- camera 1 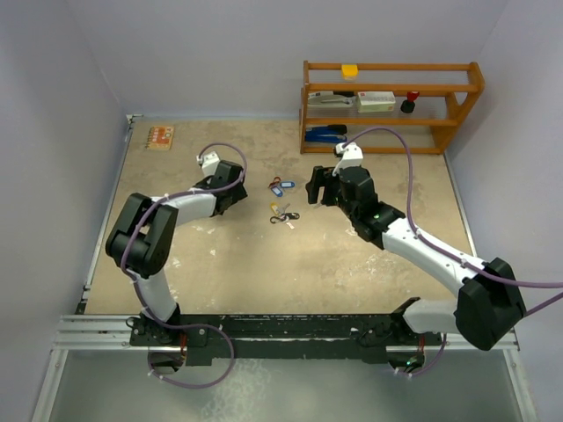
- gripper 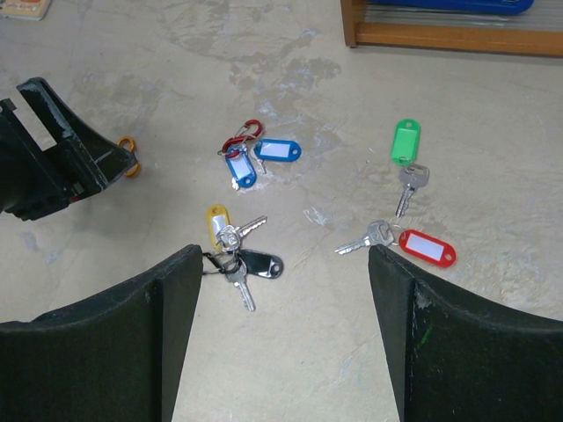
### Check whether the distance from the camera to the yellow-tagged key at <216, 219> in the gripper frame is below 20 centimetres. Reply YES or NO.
NO.

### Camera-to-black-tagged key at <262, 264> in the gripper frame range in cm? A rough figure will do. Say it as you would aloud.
Thirty-three centimetres.

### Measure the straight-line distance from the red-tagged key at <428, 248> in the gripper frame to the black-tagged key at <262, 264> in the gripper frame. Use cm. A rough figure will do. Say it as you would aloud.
Fifteen centimetres.

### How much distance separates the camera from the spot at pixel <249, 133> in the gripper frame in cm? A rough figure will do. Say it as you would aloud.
Thirty-seven centimetres.

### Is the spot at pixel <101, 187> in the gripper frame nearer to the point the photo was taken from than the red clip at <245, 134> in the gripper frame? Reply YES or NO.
YES.

